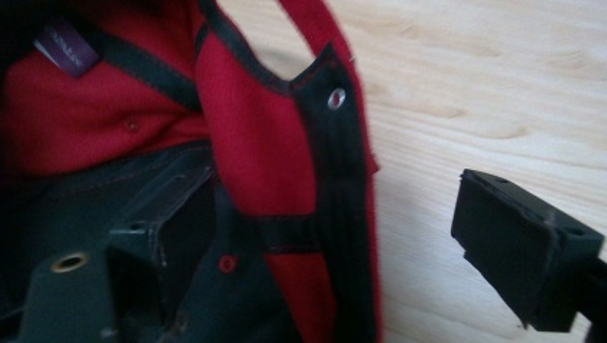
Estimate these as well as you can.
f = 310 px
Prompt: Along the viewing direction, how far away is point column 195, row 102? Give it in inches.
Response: 6.1 inches

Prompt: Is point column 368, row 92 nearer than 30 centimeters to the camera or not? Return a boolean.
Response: true

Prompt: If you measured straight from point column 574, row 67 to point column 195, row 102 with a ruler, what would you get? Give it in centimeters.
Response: 22.7 centimeters

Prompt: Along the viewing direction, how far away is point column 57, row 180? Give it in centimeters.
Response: 15.9 centimeters

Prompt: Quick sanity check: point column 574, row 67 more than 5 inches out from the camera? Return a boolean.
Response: true

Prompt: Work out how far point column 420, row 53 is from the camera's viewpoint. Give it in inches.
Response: 8.1 inches

